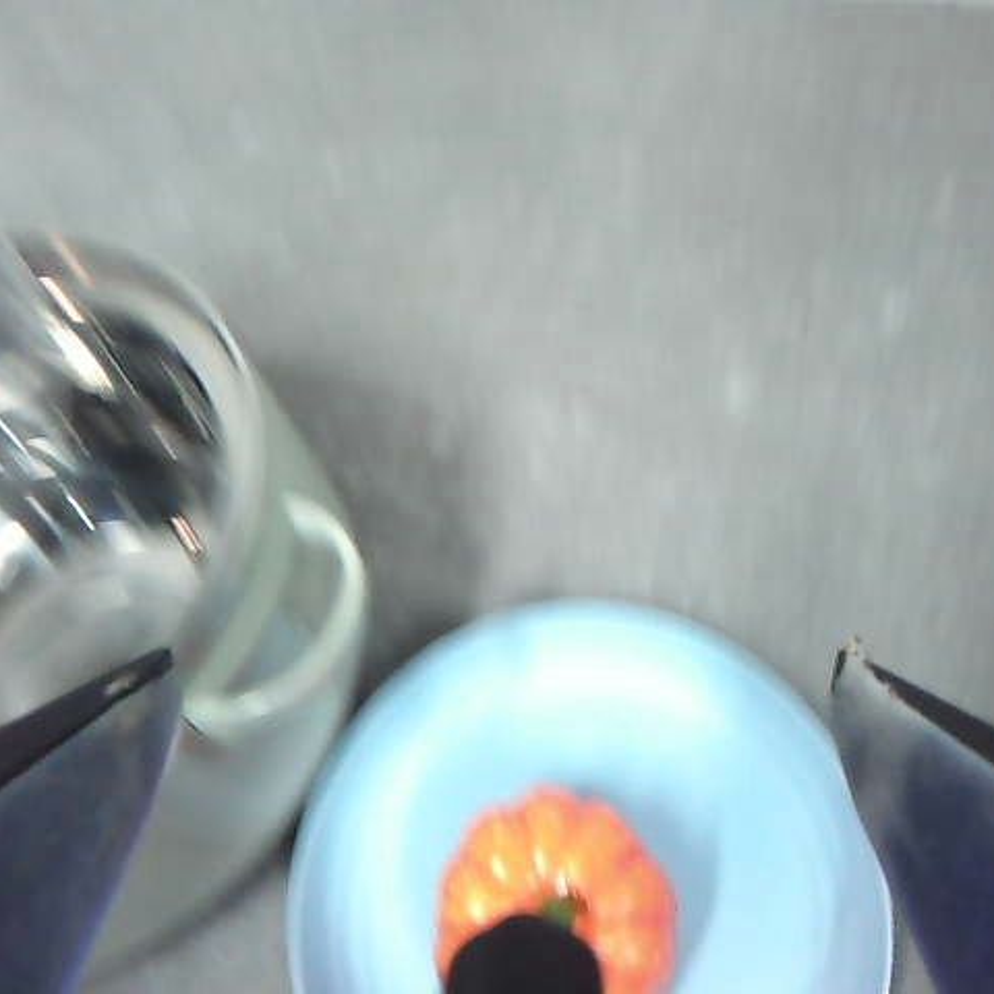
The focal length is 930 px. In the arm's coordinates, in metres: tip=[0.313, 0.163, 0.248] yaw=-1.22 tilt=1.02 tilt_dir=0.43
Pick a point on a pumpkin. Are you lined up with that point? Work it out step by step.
Pumpkin: pixel (556, 897)
Where the gripper would land if lowered vertically: (577, 983)
Gap right in the picture ≈ -0.004 m
Gap up in the picture ≈ 0.013 m
Picture right, in the arm's axes = (cos(yaw), sin(yaw)) = (cos(-1.22), sin(-1.22)) = (0.344, -0.939)
Picture up, in the arm's axes = (-sin(yaw), cos(yaw)) = (0.939, 0.344)
Move = gap right × picture right + gap up × picture up = -0.004 × (0.344, -0.939) + 0.013 × (0.939, 0.344) = (0.011, 0.008) m
Target = tip + move = (0.313, 0.163) + (0.011, 0.008) = (0.324, 0.171) m
Length of the move = √(0.011² + 0.008²) = 0.014 m
Lined up (within 0.02 m)? 0.014 < 0.02, so yes
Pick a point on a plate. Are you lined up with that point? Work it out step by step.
Plate: pixel (740, 725)
Where the gripper would land if lowered vertically: (577, 983)
Gap right in the picture ≈ 0.064 m
Gap up in the picture ≈ 0.083 m
Picture right, in the arm's axes = (cos(yaw), sin(yaw)) = (cos(-1.22), sin(-1.22)) = (0.344, -0.939)
Picture up, in the arm's axes = (-sin(yaw), cos(yaw)) = (0.939, 0.344)
Move = gap right × picture right + gap up × picture up = 0.064 × (0.344, -0.939) + 0.083 × (0.939, 0.344) = (0.100, -0.032) m
Target = tip + move = (0.313, 0.163) + (0.100, -0.032) = (0.413, 0.131) m
Length of the move = √(0.100² + (-0.032)²) = 0.105 m
Lined up (within 0.02 m)? 0.105 ≥ 0.02, so no
